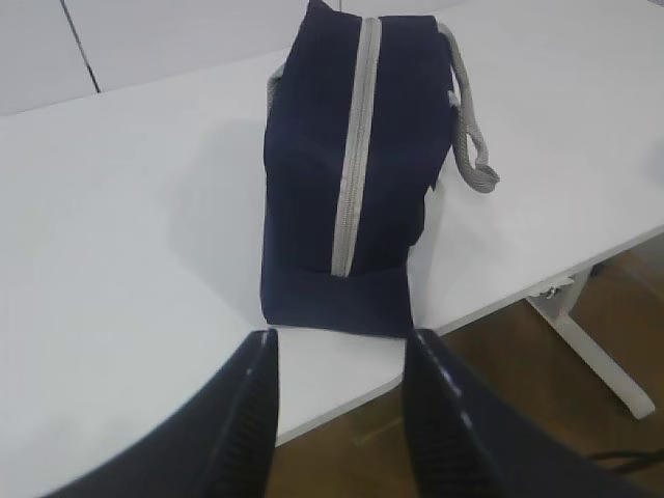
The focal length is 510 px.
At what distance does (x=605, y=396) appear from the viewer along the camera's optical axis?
1220 mm

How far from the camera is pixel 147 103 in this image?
0.74m

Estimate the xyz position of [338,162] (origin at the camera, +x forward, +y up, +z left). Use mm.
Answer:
(334, 46, -4)

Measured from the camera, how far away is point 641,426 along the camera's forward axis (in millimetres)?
1167

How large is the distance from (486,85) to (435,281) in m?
0.39

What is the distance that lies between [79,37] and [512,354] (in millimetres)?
1160

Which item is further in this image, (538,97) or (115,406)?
(538,97)

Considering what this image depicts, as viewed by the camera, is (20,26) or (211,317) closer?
(211,317)

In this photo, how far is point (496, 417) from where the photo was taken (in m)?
0.08

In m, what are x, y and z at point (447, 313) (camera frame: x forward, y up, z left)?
(0.473, -0.076, -0.107)

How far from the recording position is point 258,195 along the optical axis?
0.60m

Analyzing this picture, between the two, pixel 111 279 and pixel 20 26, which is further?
pixel 20 26

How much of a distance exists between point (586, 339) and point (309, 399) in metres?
1.10

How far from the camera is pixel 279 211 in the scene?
36.2 centimetres

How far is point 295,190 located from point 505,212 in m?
0.31

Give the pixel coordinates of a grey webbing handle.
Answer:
[467,126]

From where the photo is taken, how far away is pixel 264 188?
605 millimetres

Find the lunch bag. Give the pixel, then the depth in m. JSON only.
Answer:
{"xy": [353, 187], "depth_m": 0.336}

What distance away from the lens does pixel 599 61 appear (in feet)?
2.61
